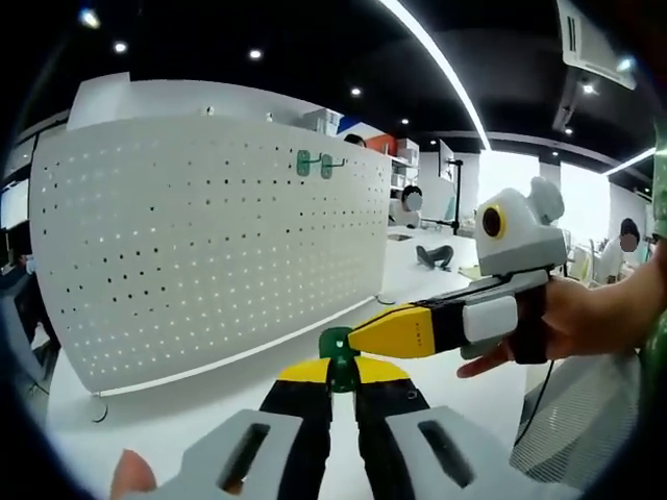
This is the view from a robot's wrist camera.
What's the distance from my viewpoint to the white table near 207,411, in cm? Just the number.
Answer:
19.9
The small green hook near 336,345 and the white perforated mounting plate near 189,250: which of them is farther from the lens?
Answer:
white perforated mounting plate
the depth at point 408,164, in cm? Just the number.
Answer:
415.8
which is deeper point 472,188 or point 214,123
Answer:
point 472,188
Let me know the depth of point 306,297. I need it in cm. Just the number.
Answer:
40.8
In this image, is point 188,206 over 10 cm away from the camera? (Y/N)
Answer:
Y.
